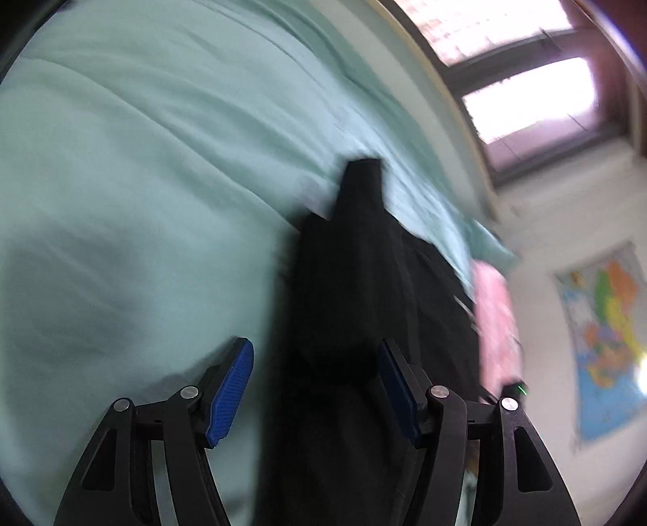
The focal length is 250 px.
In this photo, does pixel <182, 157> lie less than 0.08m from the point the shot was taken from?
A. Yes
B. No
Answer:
B
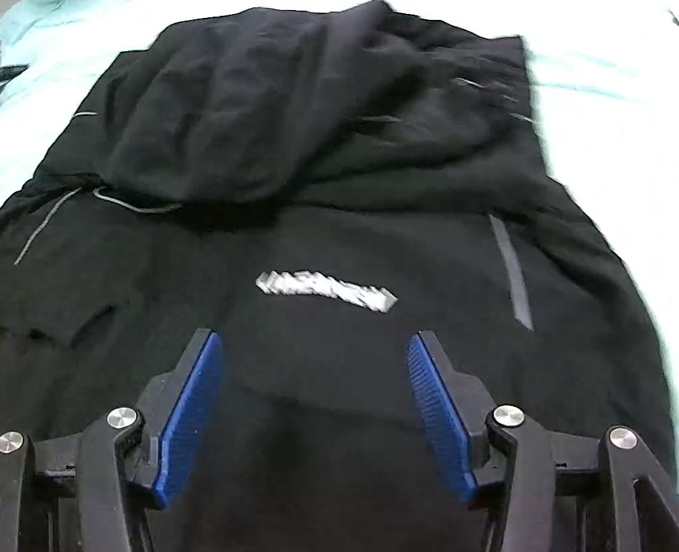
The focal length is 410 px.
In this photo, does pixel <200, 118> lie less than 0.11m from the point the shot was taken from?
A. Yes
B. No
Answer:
B
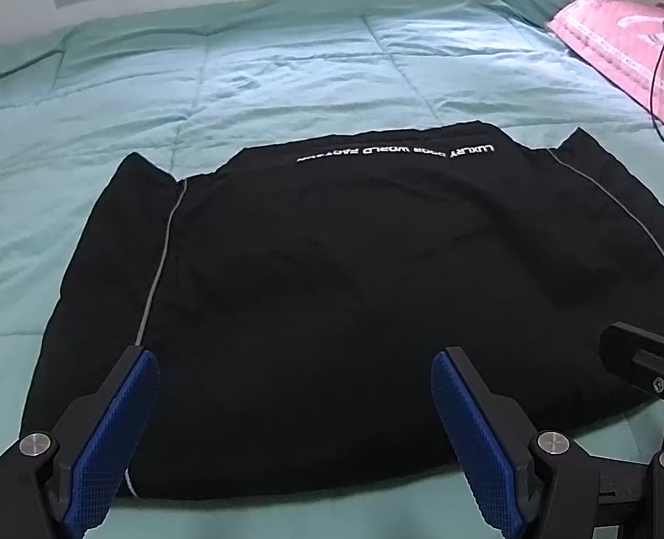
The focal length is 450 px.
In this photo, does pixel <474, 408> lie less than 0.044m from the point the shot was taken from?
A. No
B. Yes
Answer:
A
